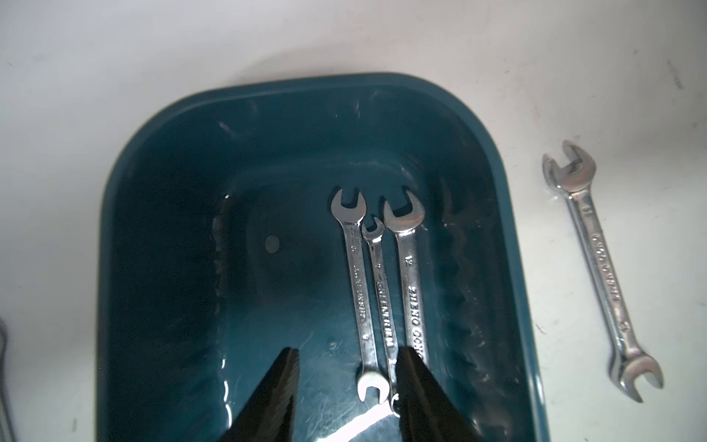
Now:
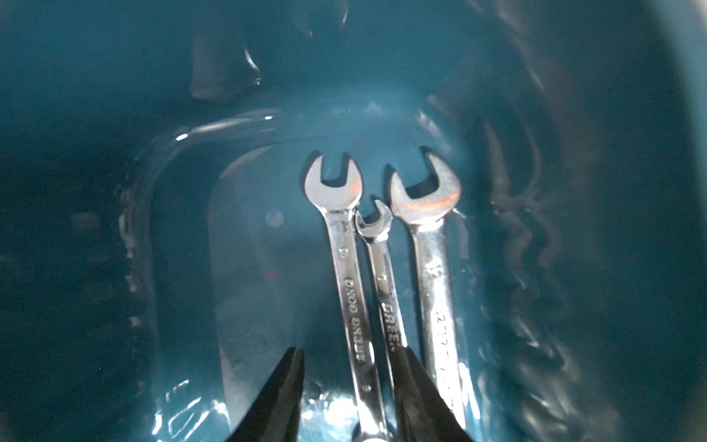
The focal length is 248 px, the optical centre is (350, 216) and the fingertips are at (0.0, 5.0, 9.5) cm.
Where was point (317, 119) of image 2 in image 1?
[338, 166]
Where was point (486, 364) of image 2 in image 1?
[439, 319]
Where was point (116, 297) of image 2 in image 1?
[207, 275]
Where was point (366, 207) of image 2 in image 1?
[368, 221]
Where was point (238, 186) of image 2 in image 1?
[286, 206]
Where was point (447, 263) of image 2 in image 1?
[417, 257]
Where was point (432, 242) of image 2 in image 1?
[408, 243]
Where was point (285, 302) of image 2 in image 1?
[314, 281]
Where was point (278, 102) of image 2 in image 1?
[315, 157]
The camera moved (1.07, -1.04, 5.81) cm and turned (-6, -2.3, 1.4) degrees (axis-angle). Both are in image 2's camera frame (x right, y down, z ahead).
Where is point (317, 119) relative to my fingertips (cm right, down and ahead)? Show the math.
Match in image 1: (338, 166)
Lens distortion: small
Without the rotation = (338, 166) rotated by (6, 2.3, -1.4) degrees = (346, 139)
Shift in x = 346 - 317 = 29 px
Pixels from centre = 346 - 350 = -4 px
Depth = (focal length · move right - pixels from centre · move ahead) / shift = (248 · 1.07 - (-4) · 5.81) / 29 = (265.36 - (-23.24)) / 29 = 288.6 / 29 = 10.0 cm
Right of the camera ≈ -1.3 cm
Down from the camera ≈ -3.6 cm
From the fingertips = (right, down, depth) - fingertips = (-1.3, -3.6, 10.0) - (0.0, 5.0, 9.5) = (-1.3, -8.6, 0.5) cm
Is that point where the fingertips would close? no
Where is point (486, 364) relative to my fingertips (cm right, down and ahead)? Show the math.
Match in image 1: (439, 319)
Lens distortion: small
Without the rotation = (439, 319) rotated by (6, 2.3, -1.4) degrees = (449, 289)
Shift in y = 289 - 364 = -75 px
Pixels from centre = 289 - 216 = 73 px
Depth = (focal length · move down - pixels from centre · move ahead) / shift = (248 · (-1.04) - 73 · 5.81) / (-75) = (-257.92 - 424.13) / (-75) = -682.05 / (-75) = 9.1 cm
Right of the camera ≈ 5.0 cm
Down from the camera ≈ 5.1 cm
From the fingertips = (right, down, depth) - fingertips = (5.0, 5.1, 9.1) - (0.0, 5.0, 9.5) = (5.0, 0.1, -0.4) cm
Is that point where the fingertips would close? maybe
